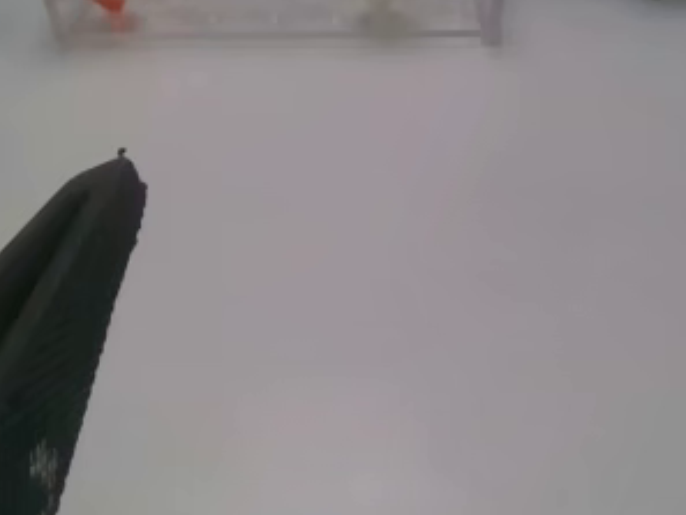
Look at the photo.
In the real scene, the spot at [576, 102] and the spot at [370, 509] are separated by 22.5 centimetres, point to point.
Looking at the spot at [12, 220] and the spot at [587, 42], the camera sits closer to the spot at [12, 220].
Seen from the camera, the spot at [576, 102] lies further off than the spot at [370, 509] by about 12.6 centimetres.
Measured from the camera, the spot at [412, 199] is 32.1 centimetres away.
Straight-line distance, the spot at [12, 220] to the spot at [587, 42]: 30.0 centimetres.
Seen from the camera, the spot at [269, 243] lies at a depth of 30.8 centimetres.
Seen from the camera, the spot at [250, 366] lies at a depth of 27.0 centimetres.
